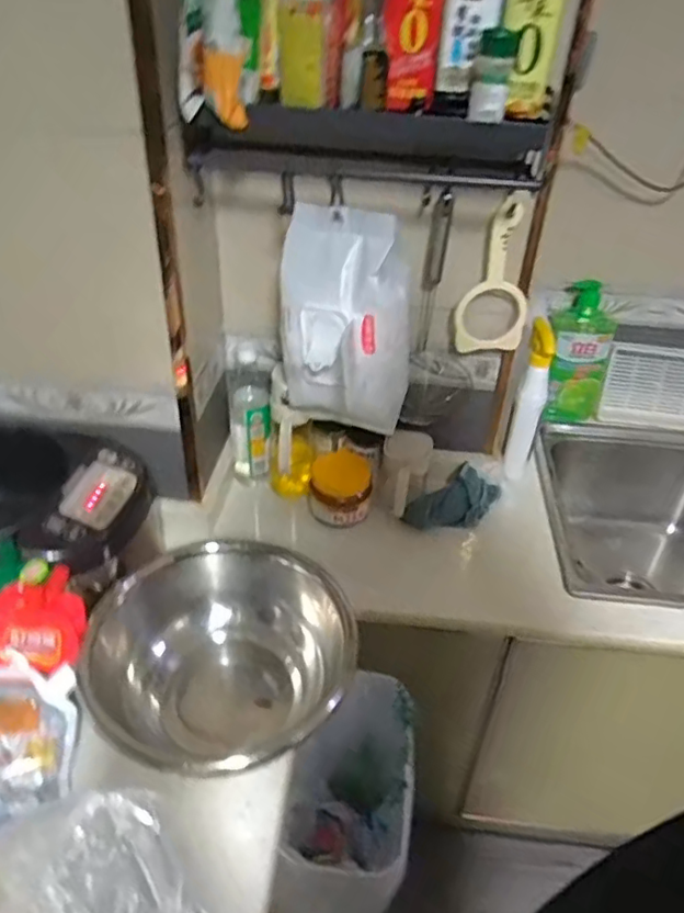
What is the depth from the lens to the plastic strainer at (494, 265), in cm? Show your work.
Edge pixels: (509, 195), (509, 352)
Actual span across the view ≈ 20.4 cm
Span in the image = 352 − 195 = 157 px
Focal length ≈ 650 px
Distance from the camera = focal length × actual span ÷ span in the image = 650 × 20.4 ÷ 157 = 84.5 cm
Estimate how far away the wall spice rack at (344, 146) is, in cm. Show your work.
Edge pixels: (182, 133), (539, 157)
Actual span across the view ≈ 39.1 cm
Span in the image = √((539 − 182)² + (157 − 133)²) = 358 px
Distance from the camera = focal length × actual span ÷ span in the image = 650 × 39.1 ÷ 358 = 71.0 cm
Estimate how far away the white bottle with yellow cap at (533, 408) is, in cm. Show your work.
Edge pixels: (548, 320), (511, 481)
Actual span across the view ≈ 25.5 cm
Span in the image = √((548 − 511)² + (481 − 320)²) = 165 px
Distance from the camera = focal length × actual span ÷ span in the image = 650 × 25.5 ÷ 165 = 100.5 cm
